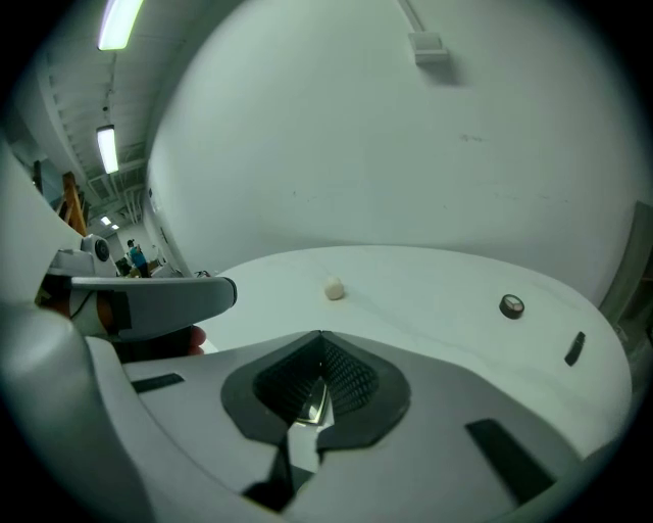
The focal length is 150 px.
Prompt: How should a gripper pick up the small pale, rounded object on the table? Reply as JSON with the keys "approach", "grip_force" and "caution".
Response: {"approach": "come down from above and close the fingers on opposite sides of it", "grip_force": "light", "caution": "it may be soft or may roll, so close slowly and evenly"}

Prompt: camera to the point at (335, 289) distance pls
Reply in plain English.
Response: Depth: 314 millimeters.

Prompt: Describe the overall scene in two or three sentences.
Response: A gripper with a dark, textured inner surface is facing a white table set against a plain white wall. A few small objects are spread out on the table, with the darker ones towards the right. On the left, a room with bright ceiling lights stretches into the background.

